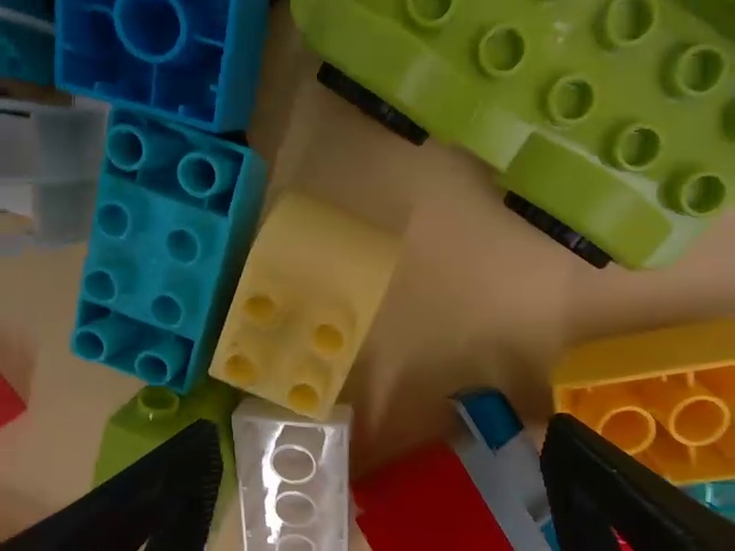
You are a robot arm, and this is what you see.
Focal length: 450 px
Is the pale yellow block at (311, 288) beyond where the jaws end up after a 6 cm advance along their pointing direction? (Y/N)
N
How far off are the gripper fingertips from the upturned orange-yellow block at (655, 402)?
About 7 cm straight-line.
Does the hand's line of travel pass the pale yellow block at (311, 288) at a distance of 1 cm or less? (Y/N)
N
